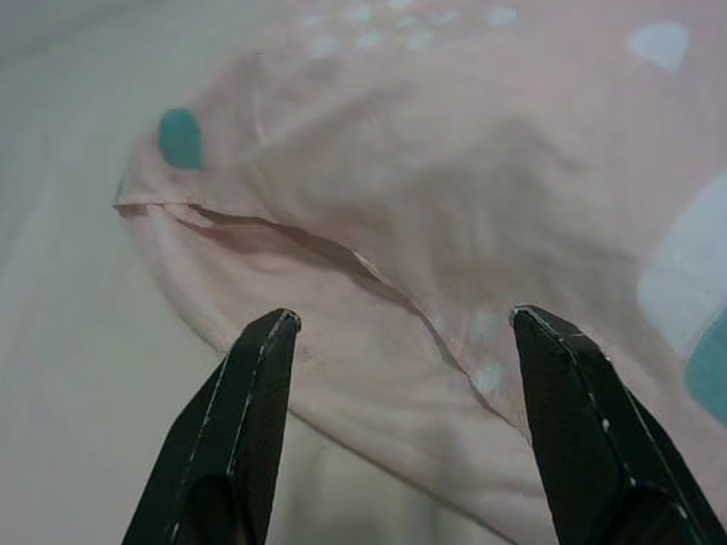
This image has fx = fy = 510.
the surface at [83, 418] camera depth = 0.320 m
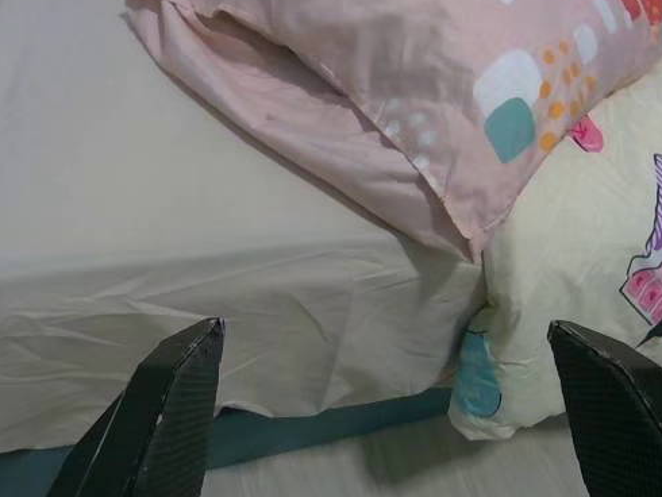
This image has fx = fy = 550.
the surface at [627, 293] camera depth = 0.521 m
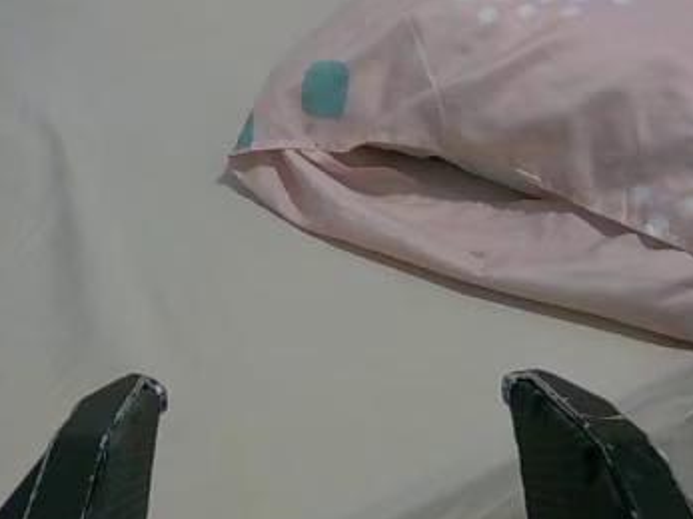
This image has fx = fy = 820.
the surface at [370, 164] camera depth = 0.618 m
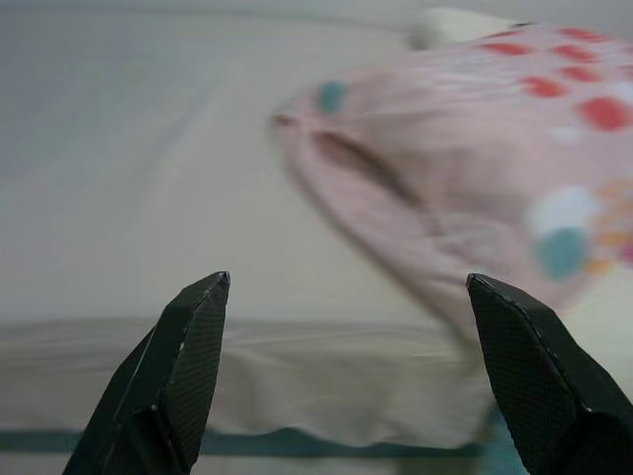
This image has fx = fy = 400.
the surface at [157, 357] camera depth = 0.072 m
